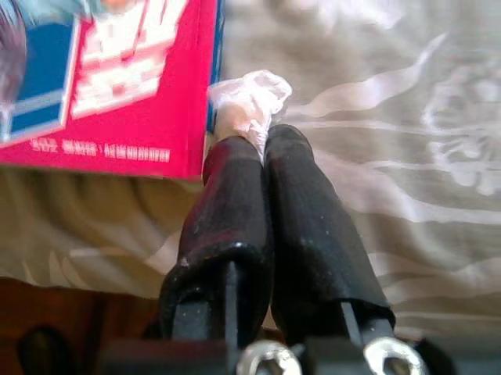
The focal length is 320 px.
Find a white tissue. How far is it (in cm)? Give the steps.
Location: (246, 101)
Opposite edges: (209, 91), (271, 118)
Apparent size = sqrt((271 - 209)^2 + (118 - 91)^2) = 68 px
Physical size: about 2.5 cm
Depth = focal length * physical size / apparent size = 320 * 2.5 / 68 = 11.8 cm
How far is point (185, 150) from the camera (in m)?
0.111
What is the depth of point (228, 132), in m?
0.108
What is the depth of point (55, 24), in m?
0.116
